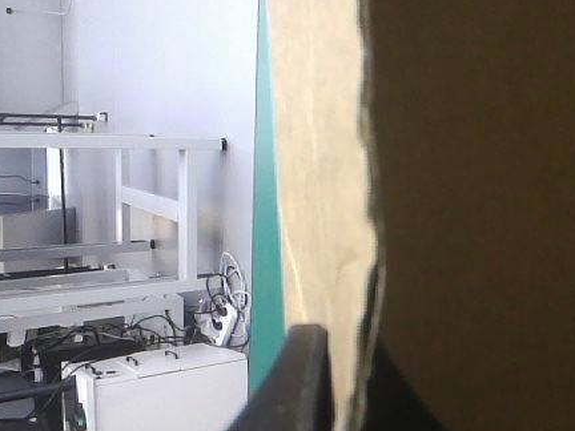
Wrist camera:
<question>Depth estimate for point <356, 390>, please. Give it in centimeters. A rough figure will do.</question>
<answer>about 9 cm</answer>
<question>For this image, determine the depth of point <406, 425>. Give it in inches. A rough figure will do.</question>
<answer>about 3 in</answer>
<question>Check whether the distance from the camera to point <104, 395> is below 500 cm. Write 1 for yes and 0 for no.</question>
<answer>1</answer>
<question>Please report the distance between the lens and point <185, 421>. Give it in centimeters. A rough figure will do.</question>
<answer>about 382 cm</answer>
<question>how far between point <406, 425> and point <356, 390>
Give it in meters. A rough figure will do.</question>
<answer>about 0.01 m</answer>
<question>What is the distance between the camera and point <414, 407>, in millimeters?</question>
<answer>about 87 mm</answer>
